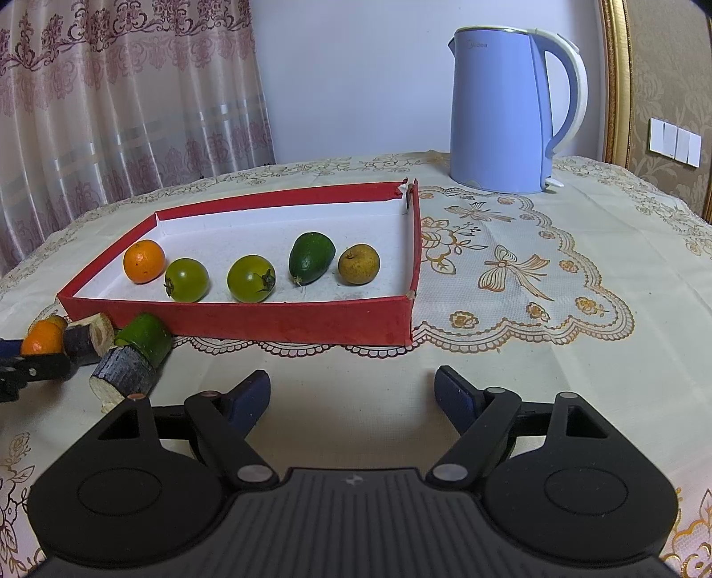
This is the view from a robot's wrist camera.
Which is the far one, the tray located at <285, 320> or the blue electric kettle located at <503, 111>? Reply in plain English.
The more distant is the blue electric kettle.

checking depth order, point <591, 144> or point <219, 84> nearer the camera? Reply in plain English.
That would be point <591, 144>.

Which of point <81, 277> and point <233, 384> is at the front, depth-wise? Reply in plain English.
That's point <233, 384>.

Would you say point <543, 168> is behind point <609, 160>, depth-wise, from the camera's view? (yes/no)
no

So how far is the blue electric kettle located at <503, 111> from the tray located at <285, 320> in mm? Reply in plain English.
Roughly 364 mm.

So how far away from us is point <362, 74> in this picture in mm? Reply in plain English.
Close to 932 mm.

